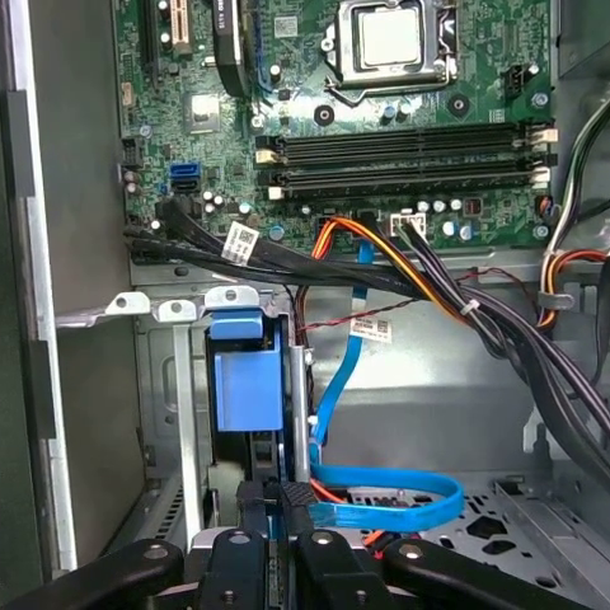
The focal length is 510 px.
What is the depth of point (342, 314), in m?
0.315
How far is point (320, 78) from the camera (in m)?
0.292
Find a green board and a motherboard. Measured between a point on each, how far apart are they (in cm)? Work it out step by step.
Green board: pixel (501, 32), depth ≈ 28.0 cm
Motherboard: pixel (281, 115), depth ≈ 29.5 cm
Offset across the image ≈ 13.0 cm
Depth offset = 29.5 - 28.0 = 1.5 cm
Total distance = sqrt(offset across the image^2 + depth offset^2) = sqrt(13.0^2 + 1.5^2) = 13.1 cm
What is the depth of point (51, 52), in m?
0.214
